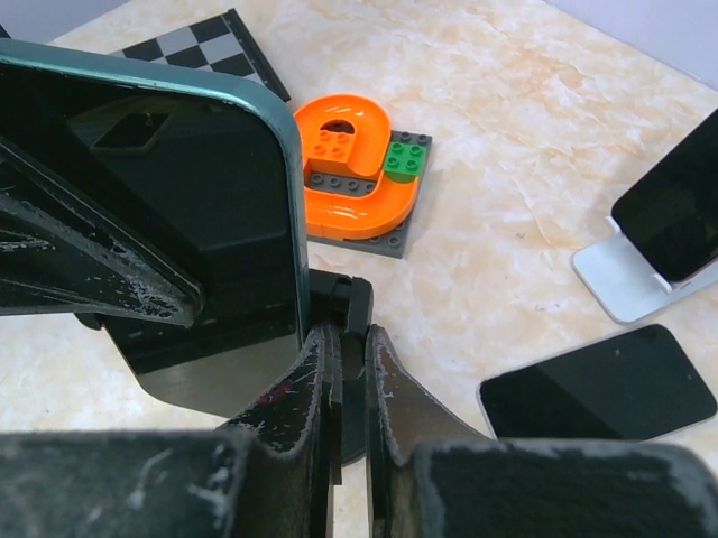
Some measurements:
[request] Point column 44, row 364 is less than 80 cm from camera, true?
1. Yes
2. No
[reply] 1
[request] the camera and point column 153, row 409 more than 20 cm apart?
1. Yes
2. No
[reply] 1
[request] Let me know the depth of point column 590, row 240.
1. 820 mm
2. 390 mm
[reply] 2
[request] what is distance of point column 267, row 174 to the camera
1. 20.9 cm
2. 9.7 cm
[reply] 2
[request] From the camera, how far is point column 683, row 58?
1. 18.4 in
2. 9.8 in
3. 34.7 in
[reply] 1
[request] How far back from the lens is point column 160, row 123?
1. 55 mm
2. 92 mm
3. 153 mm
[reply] 2
